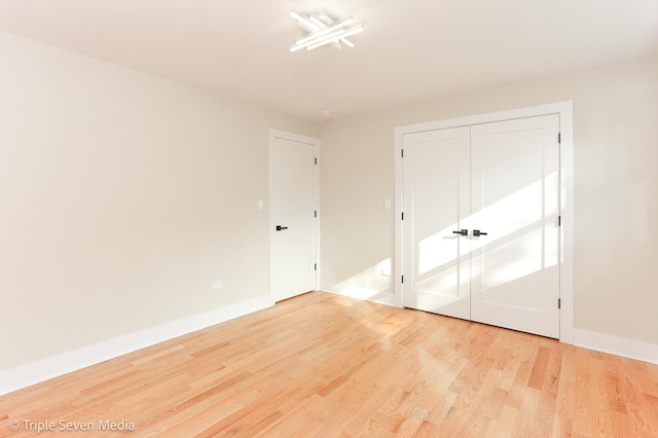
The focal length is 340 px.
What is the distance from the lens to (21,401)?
223cm

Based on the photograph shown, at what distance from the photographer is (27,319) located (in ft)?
8.04

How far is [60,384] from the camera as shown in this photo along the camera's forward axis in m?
2.45

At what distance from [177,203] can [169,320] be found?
1.14 meters

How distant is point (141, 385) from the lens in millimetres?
2422

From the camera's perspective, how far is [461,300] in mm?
3770

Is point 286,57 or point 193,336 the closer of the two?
point 286,57

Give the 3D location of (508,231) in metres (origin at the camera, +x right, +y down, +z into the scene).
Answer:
(1.84, 0.13, 3.44)

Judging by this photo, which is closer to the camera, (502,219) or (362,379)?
(362,379)

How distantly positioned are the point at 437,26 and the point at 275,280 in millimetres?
3284

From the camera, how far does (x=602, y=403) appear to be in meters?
2.19

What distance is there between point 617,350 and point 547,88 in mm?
2416

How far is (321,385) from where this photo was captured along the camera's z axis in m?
2.41

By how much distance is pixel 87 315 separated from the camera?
2.73m

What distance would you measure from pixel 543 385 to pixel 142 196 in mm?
3582

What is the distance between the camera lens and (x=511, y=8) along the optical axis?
209 cm

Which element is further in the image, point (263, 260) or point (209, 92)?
point (263, 260)

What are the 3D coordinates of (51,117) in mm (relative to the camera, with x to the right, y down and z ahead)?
(-2107, -770, 2555)

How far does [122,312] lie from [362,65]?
299 centimetres

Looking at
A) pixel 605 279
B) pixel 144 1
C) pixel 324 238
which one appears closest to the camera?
pixel 144 1

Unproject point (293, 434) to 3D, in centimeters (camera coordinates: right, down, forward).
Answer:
(-20, 122, 190)

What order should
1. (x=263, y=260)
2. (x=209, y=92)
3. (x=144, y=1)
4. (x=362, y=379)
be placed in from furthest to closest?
(x=263, y=260)
(x=209, y=92)
(x=362, y=379)
(x=144, y=1)

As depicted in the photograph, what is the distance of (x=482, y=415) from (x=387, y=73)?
2.78m
